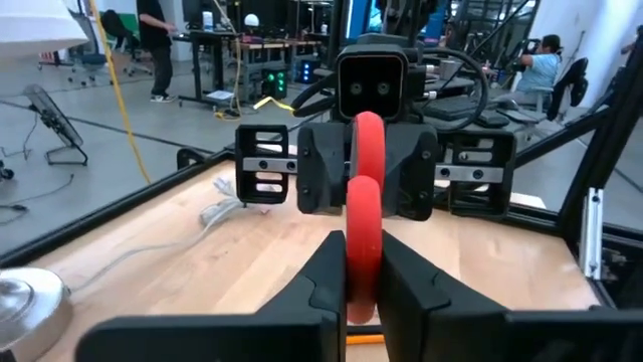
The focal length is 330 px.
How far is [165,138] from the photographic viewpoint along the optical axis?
10.850 feet

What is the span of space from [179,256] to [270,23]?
5.425 meters

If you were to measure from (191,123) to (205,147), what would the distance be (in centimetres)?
82.8

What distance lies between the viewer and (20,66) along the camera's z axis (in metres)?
4.939

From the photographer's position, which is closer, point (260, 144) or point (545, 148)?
point (260, 144)

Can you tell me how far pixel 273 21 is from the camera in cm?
517.7

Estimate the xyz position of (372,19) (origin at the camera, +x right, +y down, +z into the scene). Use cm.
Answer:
(18.2, -62.4, 122.6)

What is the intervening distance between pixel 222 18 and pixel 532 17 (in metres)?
4.272

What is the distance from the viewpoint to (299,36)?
559.7cm

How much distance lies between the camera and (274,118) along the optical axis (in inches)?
164.36

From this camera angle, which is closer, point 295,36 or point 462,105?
point 462,105

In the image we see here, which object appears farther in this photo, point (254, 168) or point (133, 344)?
point (254, 168)

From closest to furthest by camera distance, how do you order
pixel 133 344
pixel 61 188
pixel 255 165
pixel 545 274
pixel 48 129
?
pixel 133 344 < pixel 255 165 < pixel 545 274 < pixel 61 188 < pixel 48 129

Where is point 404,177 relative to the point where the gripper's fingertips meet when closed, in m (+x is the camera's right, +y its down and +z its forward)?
(0.039, -0.023, 0.092)

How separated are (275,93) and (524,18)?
3.764 m

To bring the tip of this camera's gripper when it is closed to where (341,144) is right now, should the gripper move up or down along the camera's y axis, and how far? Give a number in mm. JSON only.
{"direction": "up", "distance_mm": 43}

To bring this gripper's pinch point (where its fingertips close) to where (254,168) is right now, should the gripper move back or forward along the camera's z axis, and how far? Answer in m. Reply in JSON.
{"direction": "forward", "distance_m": 0.120}

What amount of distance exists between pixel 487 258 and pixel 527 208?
8.39 inches

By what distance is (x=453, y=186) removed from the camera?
222mm

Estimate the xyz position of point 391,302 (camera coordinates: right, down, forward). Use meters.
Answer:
(0.016, 0.029, 0.079)

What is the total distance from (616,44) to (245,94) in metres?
5.154

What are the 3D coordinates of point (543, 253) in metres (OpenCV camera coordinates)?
(0.368, 0.117, 0.542)

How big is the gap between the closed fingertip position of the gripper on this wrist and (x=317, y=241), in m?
0.416

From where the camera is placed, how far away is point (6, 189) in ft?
7.197

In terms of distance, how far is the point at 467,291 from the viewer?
0.065 meters

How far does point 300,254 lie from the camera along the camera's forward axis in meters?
0.483

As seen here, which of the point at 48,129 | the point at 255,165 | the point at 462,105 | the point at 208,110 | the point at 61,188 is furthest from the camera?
the point at 208,110
